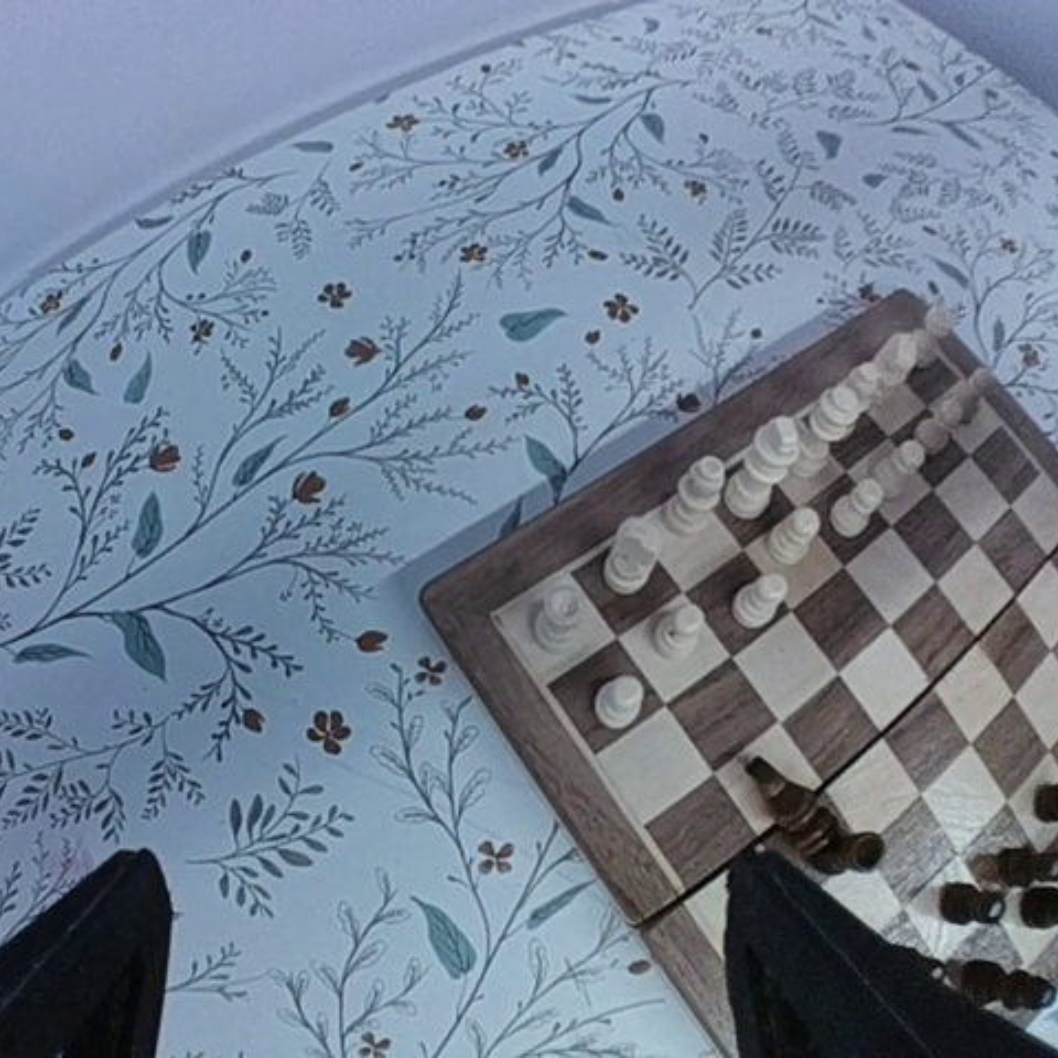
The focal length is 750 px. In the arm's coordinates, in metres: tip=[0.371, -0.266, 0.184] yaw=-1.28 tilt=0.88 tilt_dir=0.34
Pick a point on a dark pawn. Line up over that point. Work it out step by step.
Dark pawn: pixel (966, 904)
Spot straight below the gripper: (477, 862)
Offset right in the image ≈ 0.174 m
Offset up in the image ≈ -0.034 m
Image right, in the arm's axes = (cos(yaw), sin(yaw)) = (cos(-1.28), sin(-1.28)) = (0.287, -0.958)
Image up, in the arm's axes = (-sin(yaw), cos(yaw)) = (0.958, 0.287)
Move = offset right × image right + offset up × image up = 0.174 × (0.287, -0.958) + (-0.034) × (0.958, 0.287) = (0.017, -0.176) m
New position = tip + move = (0.371, -0.266) + (0.017, -0.176) = (0.388, -0.442) m
Distance to move = √(0.017² + (-0.176)²) = 0.177 m
Already lined up (within 0.02 m)? 0.177 ≥ 0.02, so no
